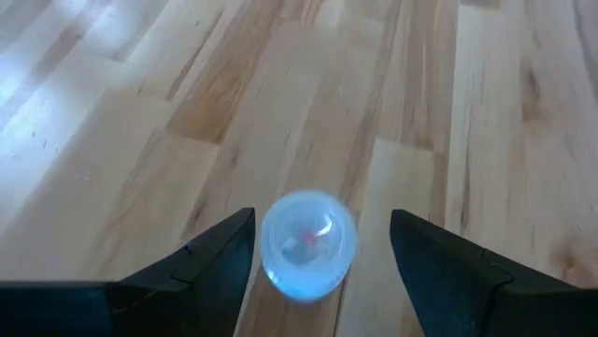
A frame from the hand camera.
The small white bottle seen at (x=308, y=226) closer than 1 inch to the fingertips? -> Yes
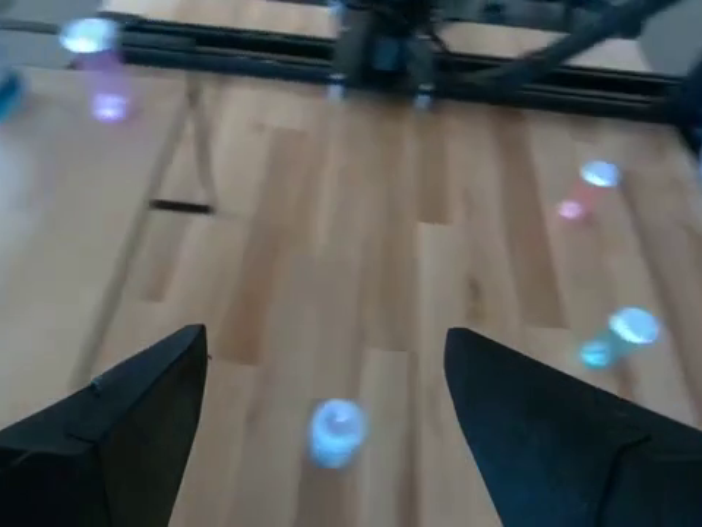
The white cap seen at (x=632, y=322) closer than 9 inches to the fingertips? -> No
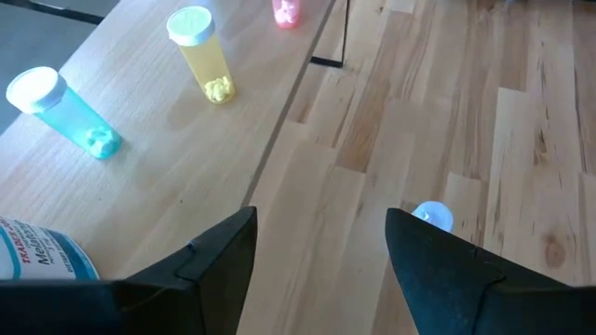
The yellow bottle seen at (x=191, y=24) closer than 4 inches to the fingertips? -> No
